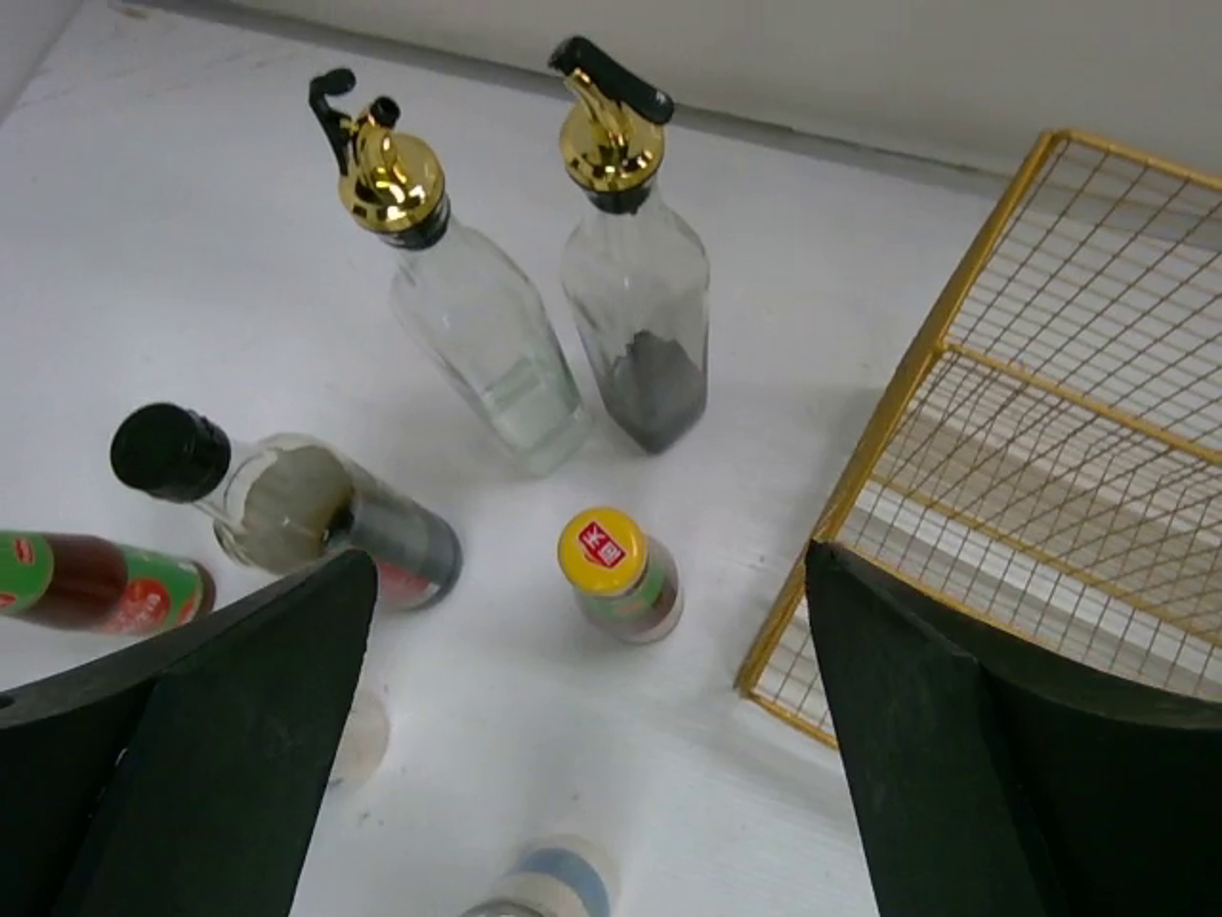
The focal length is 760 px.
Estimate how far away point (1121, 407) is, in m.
0.466
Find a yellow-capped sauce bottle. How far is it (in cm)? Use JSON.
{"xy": [621, 572], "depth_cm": 27.9}
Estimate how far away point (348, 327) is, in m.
0.540
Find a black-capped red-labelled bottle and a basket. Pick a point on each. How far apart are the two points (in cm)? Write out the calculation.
Black-capped red-labelled bottle: at (287, 501), depth ≈ 30.1 cm
Basket: at (1033, 472), depth ≈ 45.5 cm
Difference in the image plane ≈ 38.5 cm
Depth difference = 45.5 − 30.1 = 15.4 cm
Distance = √(difference in the image plane² + depth difference²) = √(38.5² + 15.4²) = 41.5 cm
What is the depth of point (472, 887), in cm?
42.7
